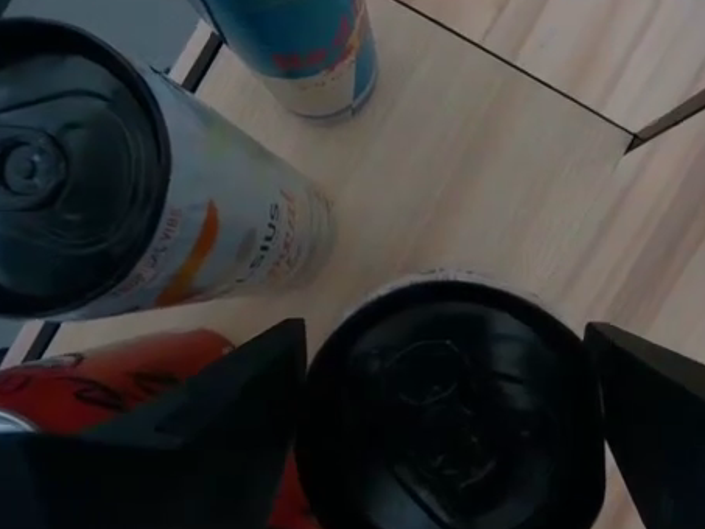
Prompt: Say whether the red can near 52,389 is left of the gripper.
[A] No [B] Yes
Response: [B]

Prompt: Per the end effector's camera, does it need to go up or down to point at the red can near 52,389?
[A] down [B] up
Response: [A]

